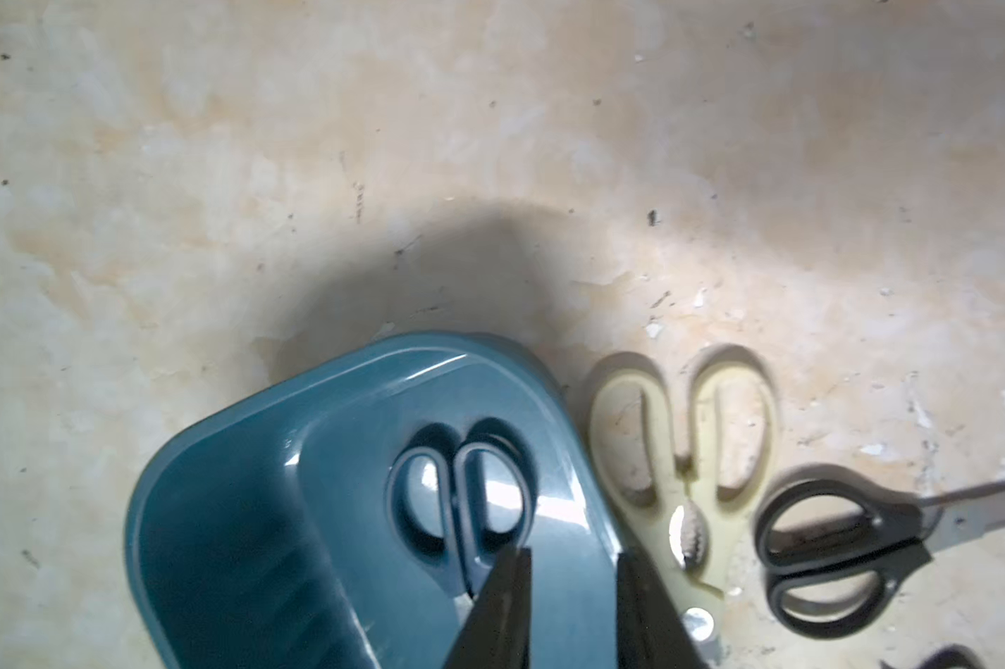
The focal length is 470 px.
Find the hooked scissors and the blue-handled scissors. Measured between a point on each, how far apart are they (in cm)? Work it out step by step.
Hooked scissors: pixel (693, 582), depth ≈ 21.9 cm
Blue-handled scissors: pixel (443, 523), depth ≈ 20.5 cm
Difference across the image ≈ 11.6 cm
Depth difference = 21.9 - 20.5 = 1.4 cm
Total distance = sqrt(difference across the image^2 + depth difference^2) = sqrt(11.6^2 + 1.4^2) = 11.7 cm
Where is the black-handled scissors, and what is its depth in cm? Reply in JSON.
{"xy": [885, 544], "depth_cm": 20.4}
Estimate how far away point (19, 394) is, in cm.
22.8
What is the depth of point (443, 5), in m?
0.20
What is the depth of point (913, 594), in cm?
21.6
